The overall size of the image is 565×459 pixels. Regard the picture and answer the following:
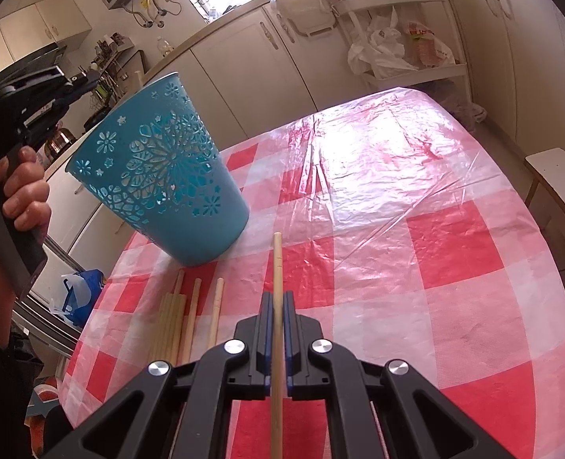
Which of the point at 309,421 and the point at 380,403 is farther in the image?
the point at 309,421

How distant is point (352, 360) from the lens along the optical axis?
2.73 inches

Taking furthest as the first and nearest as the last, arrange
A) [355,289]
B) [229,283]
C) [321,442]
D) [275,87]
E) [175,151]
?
1. [275,87]
2. [229,283]
3. [175,151]
4. [355,289]
5. [321,442]

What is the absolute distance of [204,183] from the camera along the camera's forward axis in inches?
7.60

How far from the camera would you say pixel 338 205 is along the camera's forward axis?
0.198 meters

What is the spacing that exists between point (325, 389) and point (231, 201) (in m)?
0.187

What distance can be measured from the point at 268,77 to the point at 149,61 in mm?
1096

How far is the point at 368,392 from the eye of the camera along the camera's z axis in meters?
0.062

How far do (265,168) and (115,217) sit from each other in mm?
1248

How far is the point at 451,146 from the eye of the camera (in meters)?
0.177

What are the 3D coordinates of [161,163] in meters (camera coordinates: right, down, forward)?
(-0.090, -0.050, 0.160)

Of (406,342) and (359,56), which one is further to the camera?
(359,56)

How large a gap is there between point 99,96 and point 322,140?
2051 mm

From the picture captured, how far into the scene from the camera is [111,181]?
148 millimetres

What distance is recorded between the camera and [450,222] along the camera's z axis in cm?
13.6

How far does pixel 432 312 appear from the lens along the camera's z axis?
0.107m

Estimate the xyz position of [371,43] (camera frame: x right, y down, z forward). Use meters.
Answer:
(0.272, -0.573, 0.544)

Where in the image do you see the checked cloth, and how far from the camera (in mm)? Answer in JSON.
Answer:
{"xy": [415, 213], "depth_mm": 156}
